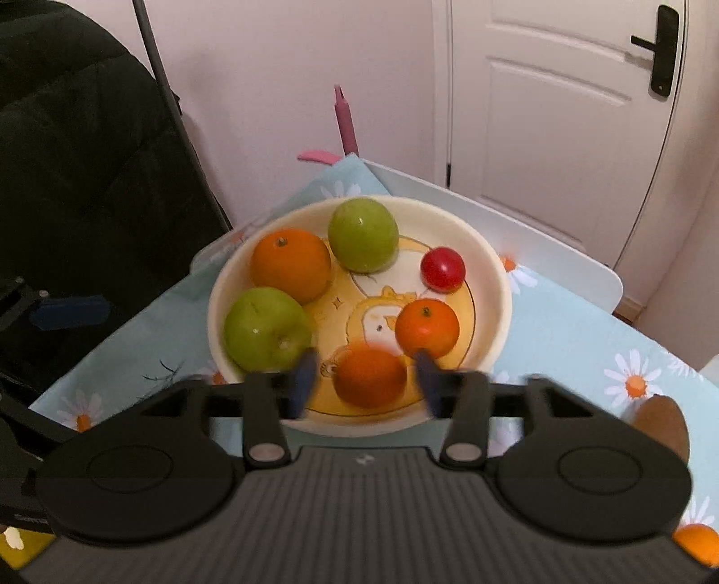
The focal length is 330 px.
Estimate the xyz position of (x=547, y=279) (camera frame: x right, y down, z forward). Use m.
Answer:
(0.146, 0.002, 0.238)

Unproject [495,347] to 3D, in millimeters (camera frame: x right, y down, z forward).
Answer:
(72, 39, 170)

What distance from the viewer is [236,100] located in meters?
0.617

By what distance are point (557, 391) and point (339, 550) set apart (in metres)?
0.069

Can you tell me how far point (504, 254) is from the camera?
10.12 inches

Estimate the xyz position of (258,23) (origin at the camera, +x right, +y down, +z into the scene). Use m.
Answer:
(-0.226, -0.546, 0.543)

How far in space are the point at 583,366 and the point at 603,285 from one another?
0.063 meters

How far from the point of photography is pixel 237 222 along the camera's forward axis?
782mm

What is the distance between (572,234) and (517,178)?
0.956ft

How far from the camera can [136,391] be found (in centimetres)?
20.1

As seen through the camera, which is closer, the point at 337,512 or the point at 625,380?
the point at 337,512

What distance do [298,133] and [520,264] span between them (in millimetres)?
706

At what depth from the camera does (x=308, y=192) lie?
286 mm

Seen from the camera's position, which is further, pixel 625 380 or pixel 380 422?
pixel 625 380

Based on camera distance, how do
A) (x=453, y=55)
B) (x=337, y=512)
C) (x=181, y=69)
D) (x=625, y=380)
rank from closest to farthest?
(x=337, y=512) → (x=625, y=380) → (x=181, y=69) → (x=453, y=55)

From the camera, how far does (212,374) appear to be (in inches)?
8.31

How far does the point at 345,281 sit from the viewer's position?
0.832ft

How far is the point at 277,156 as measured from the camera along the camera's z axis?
0.776m

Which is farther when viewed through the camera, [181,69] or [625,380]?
[181,69]

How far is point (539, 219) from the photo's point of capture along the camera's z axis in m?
1.116

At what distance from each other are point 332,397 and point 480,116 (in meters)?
1.147

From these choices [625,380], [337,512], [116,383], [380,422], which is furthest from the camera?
[116,383]

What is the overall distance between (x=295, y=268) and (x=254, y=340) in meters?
0.062
